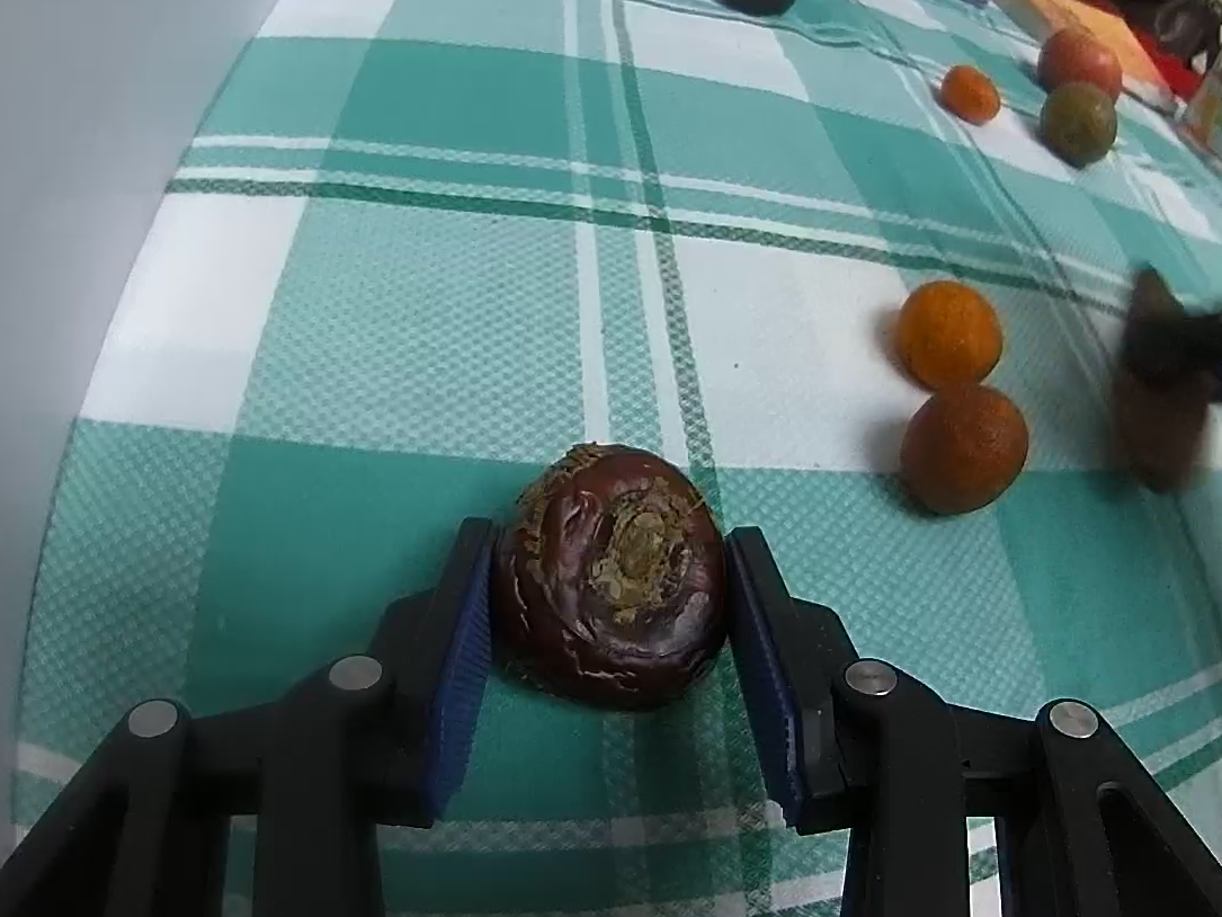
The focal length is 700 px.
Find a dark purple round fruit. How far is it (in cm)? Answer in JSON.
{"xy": [606, 594], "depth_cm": 10.3}
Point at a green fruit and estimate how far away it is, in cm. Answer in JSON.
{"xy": [1076, 116], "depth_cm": 30.0}
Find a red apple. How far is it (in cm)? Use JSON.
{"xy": [1076, 54], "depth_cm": 36.6}
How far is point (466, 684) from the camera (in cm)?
8.6
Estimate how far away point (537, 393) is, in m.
0.151
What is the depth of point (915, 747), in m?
0.062
